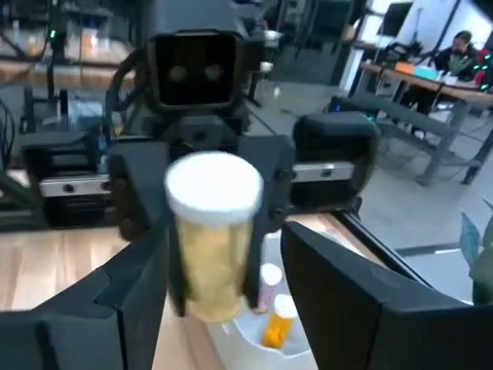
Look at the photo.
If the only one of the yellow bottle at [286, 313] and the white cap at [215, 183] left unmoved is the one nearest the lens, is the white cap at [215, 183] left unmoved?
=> Yes
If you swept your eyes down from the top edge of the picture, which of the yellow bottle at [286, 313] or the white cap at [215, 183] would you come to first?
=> The white cap
